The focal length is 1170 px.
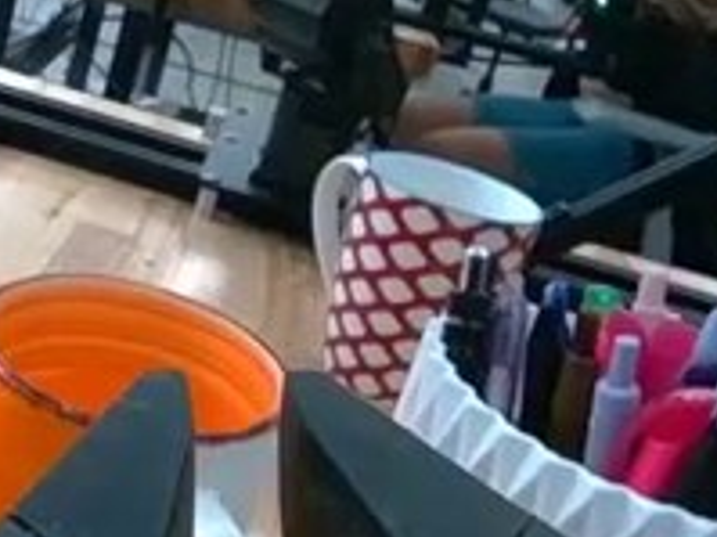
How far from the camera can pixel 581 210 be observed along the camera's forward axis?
753 millimetres

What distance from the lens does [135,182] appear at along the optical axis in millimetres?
758

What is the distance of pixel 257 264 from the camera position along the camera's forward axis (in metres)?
0.694

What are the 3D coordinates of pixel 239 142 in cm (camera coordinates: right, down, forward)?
(-8.5, -8.8, 81.6)

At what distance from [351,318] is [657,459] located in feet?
0.941

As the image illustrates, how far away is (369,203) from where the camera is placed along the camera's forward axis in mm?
549

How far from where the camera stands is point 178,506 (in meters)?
0.080

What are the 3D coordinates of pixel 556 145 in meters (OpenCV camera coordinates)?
(0.284, -0.184, 1.815)

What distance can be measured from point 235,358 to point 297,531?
9.38 inches

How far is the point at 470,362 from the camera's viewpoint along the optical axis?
0.336 metres

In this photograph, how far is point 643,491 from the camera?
294 millimetres

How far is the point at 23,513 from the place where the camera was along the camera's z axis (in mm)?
74

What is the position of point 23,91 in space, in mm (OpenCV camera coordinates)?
(-242, -128, 814)

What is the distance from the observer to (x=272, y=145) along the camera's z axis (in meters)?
0.761
